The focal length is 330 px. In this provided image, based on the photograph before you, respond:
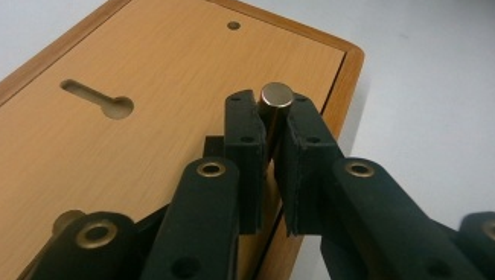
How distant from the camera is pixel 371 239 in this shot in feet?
0.184

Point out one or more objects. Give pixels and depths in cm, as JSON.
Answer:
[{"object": "small metal pin", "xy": [274, 96], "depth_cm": 9.5}]

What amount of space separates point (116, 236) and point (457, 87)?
0.658ft

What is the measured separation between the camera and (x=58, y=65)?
13.6cm

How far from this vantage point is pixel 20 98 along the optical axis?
12.5cm

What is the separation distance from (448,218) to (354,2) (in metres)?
0.154

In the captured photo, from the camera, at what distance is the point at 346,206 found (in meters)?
0.066

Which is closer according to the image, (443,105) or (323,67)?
(323,67)

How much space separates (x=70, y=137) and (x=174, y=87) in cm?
4.4

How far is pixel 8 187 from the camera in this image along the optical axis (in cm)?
10.5

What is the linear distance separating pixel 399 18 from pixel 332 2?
4.7 cm

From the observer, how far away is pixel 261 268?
103 mm

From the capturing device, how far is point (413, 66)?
196 millimetres

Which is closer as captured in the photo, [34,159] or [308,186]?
[308,186]

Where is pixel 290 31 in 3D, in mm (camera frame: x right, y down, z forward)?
(22, -56, 168)

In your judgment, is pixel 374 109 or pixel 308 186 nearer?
pixel 308 186

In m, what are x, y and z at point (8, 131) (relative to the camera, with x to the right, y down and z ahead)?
(-0.085, -0.003, 0.116)

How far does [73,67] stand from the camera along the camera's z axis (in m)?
0.136
